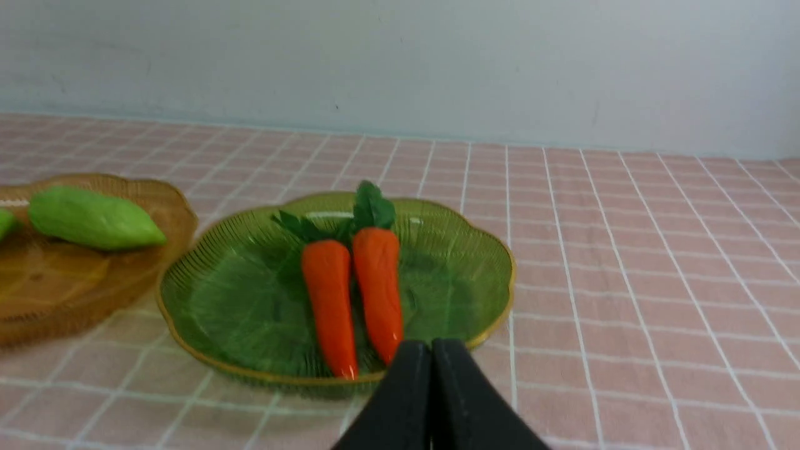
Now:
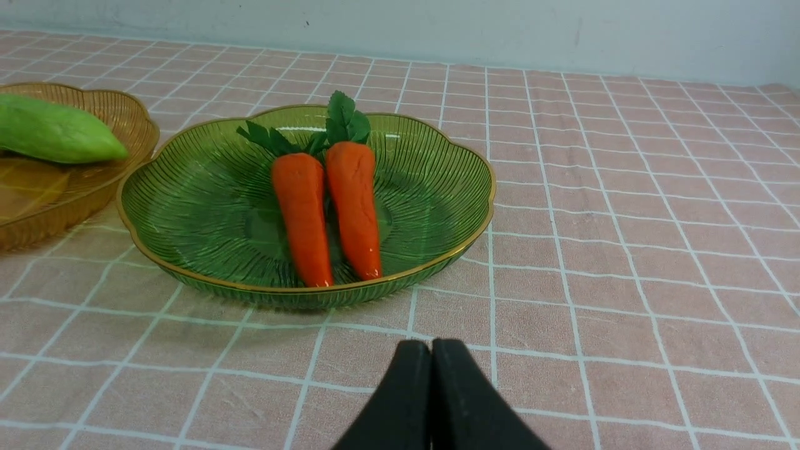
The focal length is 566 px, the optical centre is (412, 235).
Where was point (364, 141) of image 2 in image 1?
[389, 226]
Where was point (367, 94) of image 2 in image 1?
[392, 174]
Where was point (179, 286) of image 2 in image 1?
[210, 372]
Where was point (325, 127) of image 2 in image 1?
[352, 213]
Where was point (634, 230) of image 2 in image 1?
[654, 312]
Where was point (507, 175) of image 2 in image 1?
[527, 256]
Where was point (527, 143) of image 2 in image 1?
[547, 222]
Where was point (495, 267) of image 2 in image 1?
[516, 352]
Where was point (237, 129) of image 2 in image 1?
[270, 216]
